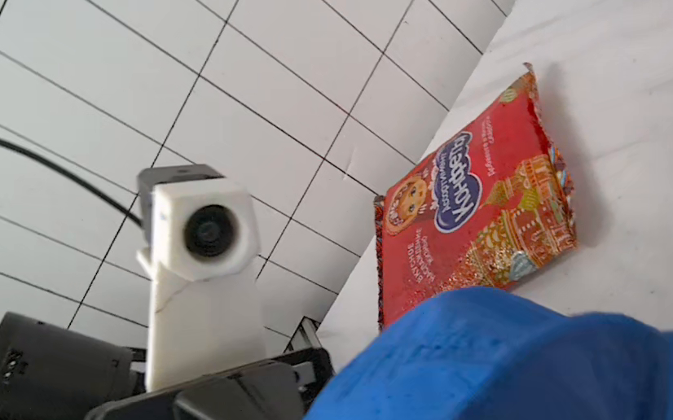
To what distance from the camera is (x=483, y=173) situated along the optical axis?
514 millimetres

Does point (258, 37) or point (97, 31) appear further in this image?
point (258, 37)

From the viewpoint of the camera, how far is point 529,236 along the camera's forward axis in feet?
1.444

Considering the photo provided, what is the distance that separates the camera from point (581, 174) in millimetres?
465

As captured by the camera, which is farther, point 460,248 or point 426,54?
point 426,54

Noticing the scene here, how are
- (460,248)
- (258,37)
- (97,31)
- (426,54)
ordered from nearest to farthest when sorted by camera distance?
(460,248), (97,31), (258,37), (426,54)

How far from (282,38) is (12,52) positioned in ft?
0.839

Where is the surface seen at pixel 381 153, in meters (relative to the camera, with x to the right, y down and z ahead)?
(0.064, -0.065, 0.734)

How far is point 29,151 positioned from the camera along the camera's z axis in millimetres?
616

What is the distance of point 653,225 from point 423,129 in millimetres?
397

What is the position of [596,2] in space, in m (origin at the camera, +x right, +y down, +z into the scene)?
(0.269, -0.197, 0.559)

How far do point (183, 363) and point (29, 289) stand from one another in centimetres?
50.5

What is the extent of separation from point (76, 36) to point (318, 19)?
9.56 inches

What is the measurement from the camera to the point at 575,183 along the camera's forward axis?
0.464m

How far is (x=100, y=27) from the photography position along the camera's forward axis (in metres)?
0.608

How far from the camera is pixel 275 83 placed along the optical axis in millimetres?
671

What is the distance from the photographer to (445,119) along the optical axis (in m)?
0.747

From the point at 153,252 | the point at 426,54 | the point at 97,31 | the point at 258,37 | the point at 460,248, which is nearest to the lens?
the point at 153,252

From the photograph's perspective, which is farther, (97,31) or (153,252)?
(97,31)

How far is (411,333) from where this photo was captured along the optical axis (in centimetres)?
11.6

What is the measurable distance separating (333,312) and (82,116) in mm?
344

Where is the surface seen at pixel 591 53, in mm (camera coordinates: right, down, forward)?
(251, -141, 527)

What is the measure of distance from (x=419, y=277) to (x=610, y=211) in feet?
0.626
